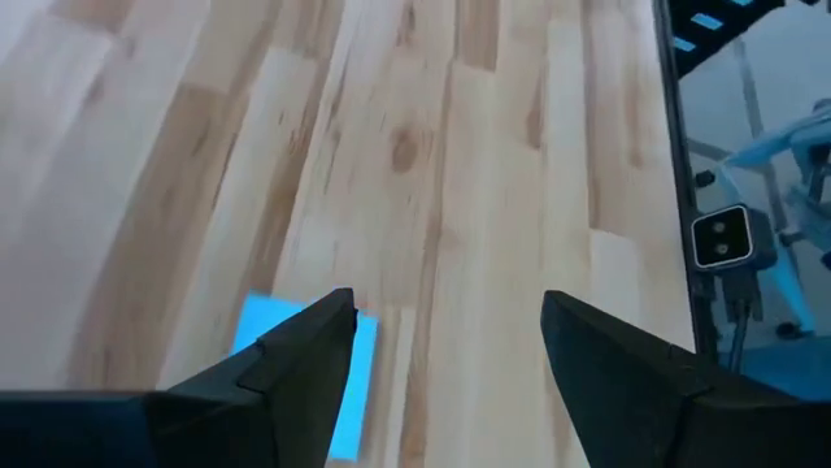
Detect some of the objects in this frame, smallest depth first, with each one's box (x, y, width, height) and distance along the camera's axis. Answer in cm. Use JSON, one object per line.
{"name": "blue square paper", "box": [232, 294, 147, 168], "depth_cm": 23.5}
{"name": "black square camera", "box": [692, 204, 84, 68], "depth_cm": 31.5}

